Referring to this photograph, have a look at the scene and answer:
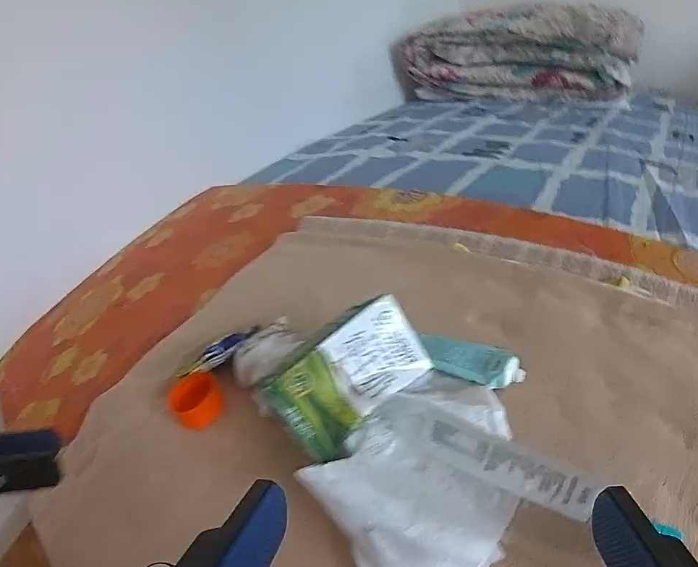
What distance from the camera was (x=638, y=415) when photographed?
24.6 cm

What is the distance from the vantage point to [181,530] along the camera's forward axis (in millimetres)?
270

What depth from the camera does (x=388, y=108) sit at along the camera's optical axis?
4.723 ft

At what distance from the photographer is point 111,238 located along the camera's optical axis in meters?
0.88

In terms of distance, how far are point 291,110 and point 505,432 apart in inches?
43.98

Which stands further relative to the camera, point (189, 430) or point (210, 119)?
point (210, 119)

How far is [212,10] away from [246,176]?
455 millimetres

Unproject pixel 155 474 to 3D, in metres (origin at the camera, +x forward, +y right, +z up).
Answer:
(0.319, -0.167, -0.146)

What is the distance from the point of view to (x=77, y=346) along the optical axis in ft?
1.92

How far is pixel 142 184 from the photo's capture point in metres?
0.91

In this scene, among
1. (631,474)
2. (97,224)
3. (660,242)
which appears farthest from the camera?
(97,224)

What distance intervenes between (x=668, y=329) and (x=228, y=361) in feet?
1.29

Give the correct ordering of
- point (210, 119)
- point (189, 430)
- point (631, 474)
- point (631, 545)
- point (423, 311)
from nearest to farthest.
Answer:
point (631, 545) < point (631, 474) < point (189, 430) < point (423, 311) < point (210, 119)

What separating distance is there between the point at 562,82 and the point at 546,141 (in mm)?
437

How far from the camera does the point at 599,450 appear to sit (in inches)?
9.24

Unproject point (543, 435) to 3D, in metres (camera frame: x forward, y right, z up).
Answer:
(0.258, 0.126, -0.098)

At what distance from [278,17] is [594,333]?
3.701 feet

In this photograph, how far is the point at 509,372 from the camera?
292 millimetres

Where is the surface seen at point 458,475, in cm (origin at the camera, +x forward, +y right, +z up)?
(24.0, 6.3, -11.3)

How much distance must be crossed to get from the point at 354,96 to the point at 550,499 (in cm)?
131.6

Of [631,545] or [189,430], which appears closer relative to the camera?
[631,545]

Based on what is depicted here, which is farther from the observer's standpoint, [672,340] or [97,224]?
[97,224]

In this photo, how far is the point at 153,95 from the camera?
2.865 feet
